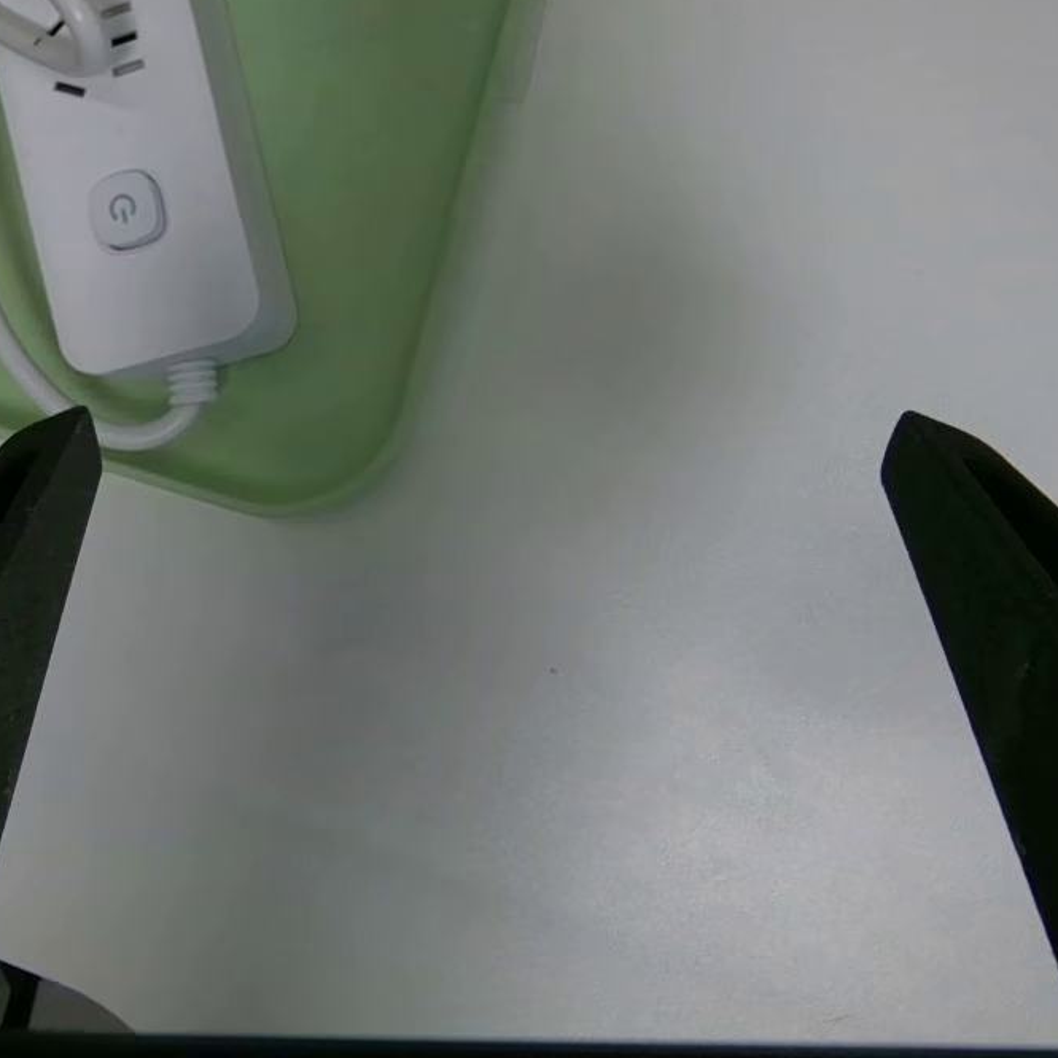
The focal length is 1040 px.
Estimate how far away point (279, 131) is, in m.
0.251
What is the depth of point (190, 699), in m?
0.266
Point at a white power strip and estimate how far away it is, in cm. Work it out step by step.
Position in the image: (139, 161)
Endpoints: (17, 161), (246, 108)
Size in the image = √((246 − 17)² + (161 − 108)²) = 235 px
Actual size ≈ 5.3 cm
Distance = focal length × actual size / size in the image = 1040 × 5.3 / 235 = 23.5 cm
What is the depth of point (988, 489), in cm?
9.6
